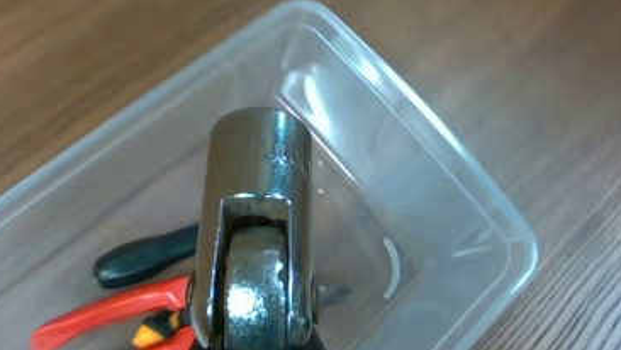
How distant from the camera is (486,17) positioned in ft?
1.42

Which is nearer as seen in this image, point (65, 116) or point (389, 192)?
point (65, 116)

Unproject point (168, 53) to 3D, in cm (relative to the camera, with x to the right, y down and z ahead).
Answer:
(-9.7, -8.3, 36.6)

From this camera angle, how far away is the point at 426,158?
0.946 feet

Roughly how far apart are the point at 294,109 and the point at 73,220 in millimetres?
152

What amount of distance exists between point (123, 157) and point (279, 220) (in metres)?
0.21

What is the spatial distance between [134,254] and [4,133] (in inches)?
4.58

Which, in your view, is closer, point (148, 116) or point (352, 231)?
point (148, 116)

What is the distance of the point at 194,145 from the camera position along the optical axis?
0.35 metres

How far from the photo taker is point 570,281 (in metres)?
0.39

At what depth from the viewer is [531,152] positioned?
41.0 cm

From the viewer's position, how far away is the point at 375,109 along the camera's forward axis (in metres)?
0.30

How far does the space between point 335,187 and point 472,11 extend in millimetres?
185

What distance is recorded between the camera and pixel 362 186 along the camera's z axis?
37.0 cm

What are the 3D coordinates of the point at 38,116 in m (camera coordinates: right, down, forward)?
(-0.173, -0.037, 0.335)

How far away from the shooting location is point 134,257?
0.31 meters

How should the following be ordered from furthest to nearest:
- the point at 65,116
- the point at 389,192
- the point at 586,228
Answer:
the point at 586,228
the point at 389,192
the point at 65,116

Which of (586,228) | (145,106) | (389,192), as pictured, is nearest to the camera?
(145,106)

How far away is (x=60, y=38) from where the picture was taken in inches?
13.84

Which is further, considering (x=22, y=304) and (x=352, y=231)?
(x=352, y=231)

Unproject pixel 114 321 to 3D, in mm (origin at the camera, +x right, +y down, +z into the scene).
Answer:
(-114, 85, 313)

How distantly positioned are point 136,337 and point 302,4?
20.1cm

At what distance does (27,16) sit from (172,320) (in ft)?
0.73
